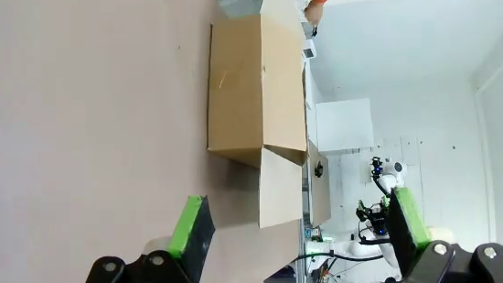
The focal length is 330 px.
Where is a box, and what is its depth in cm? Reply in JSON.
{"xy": [255, 88], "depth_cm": 55.4}
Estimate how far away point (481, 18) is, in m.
2.19
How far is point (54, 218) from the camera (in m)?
0.24
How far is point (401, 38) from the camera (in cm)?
254.2
